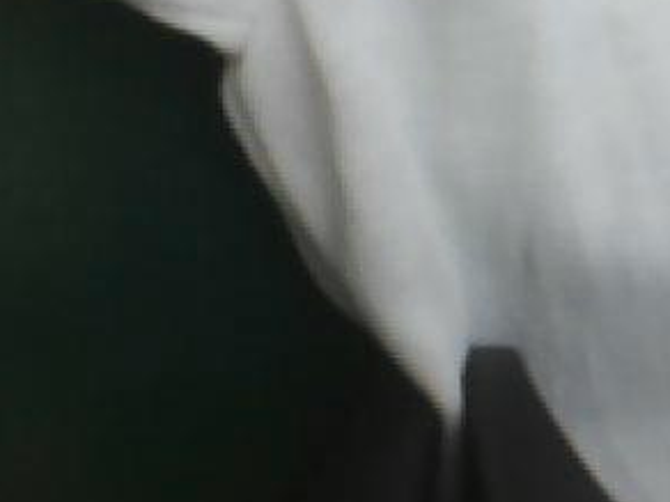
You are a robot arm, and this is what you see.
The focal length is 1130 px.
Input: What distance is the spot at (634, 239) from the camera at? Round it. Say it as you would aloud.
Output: Eleven centimetres
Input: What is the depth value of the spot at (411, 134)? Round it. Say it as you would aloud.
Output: Eleven centimetres
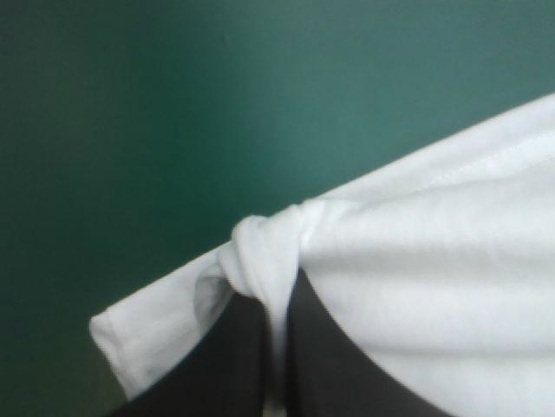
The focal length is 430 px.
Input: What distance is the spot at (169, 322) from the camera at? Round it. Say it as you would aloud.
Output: Fourteen centimetres
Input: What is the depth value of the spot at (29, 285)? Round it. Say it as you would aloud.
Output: Sixteen centimetres
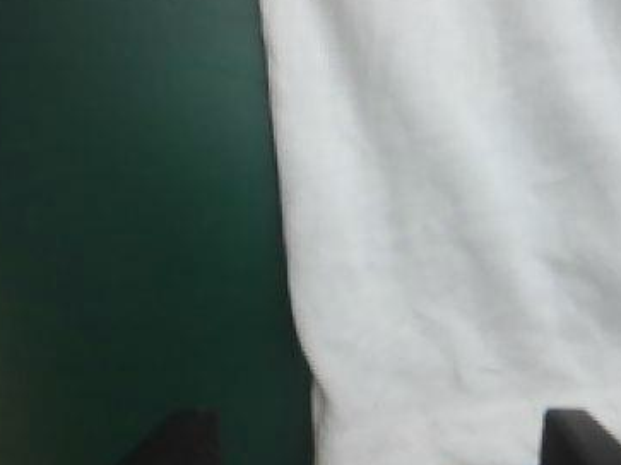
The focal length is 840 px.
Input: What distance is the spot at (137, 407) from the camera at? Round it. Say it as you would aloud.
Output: Twenty-two centimetres
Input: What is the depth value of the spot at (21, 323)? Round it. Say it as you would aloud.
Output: Twenty-two centimetres
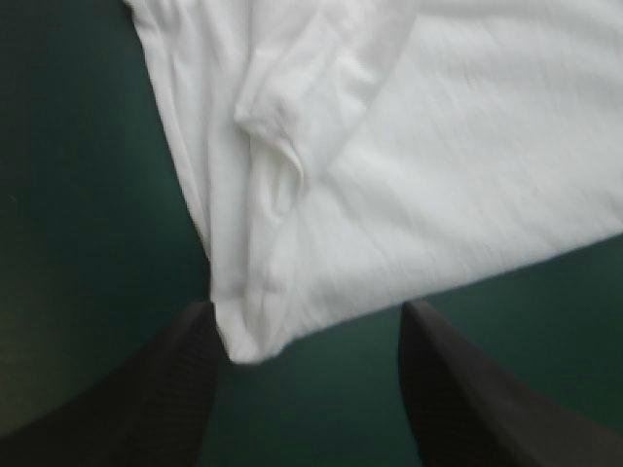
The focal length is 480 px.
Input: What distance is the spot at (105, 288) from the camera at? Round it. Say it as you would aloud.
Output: Twenty-one centimetres
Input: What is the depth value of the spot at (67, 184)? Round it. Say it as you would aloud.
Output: Twenty-one centimetres
